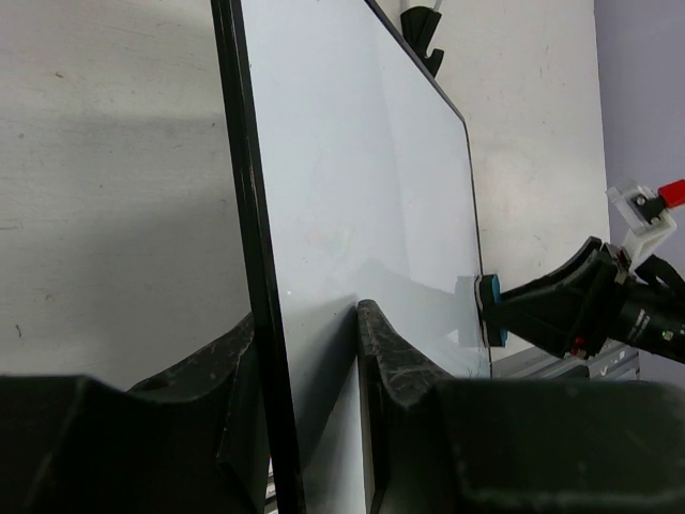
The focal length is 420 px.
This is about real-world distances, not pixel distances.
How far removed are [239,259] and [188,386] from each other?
240mm

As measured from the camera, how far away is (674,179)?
65.6 cm

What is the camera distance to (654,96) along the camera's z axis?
2.189 feet

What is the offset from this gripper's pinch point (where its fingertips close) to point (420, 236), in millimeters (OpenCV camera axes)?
(53, -31, 87)

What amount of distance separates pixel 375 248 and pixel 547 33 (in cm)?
59.6

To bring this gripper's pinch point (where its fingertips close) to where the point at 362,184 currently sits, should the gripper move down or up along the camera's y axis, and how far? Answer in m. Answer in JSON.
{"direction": "up", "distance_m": 0.046}

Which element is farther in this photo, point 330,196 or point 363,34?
point 363,34

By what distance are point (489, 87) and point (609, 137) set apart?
360mm

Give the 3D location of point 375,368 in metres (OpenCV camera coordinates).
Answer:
(0.008, 0.022, 0.086)

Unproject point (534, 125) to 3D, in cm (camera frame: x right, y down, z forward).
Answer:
(26.9, -18.2, 56.1)

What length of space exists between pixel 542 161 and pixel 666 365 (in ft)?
1.45

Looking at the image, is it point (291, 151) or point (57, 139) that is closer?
point (291, 151)

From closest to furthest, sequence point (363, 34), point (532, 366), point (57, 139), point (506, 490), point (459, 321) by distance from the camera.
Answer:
point (506, 490) < point (363, 34) < point (57, 139) < point (459, 321) < point (532, 366)

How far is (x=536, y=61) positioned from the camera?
568mm

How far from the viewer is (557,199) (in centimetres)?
59.2

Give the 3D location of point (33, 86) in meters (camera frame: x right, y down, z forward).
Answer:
(-0.172, -0.100, 0.238)

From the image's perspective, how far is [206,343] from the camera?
29.4 centimetres

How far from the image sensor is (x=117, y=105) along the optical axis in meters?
0.26

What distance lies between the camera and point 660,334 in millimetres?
343

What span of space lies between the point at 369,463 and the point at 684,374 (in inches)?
35.24

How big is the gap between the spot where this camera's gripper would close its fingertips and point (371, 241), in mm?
36

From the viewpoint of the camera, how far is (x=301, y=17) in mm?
128

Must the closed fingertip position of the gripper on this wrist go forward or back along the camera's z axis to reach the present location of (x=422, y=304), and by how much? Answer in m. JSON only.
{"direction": "forward", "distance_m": 0.081}

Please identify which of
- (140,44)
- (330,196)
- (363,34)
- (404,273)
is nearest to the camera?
(330,196)

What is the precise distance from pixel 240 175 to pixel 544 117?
23.51 inches

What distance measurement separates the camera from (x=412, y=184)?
229mm
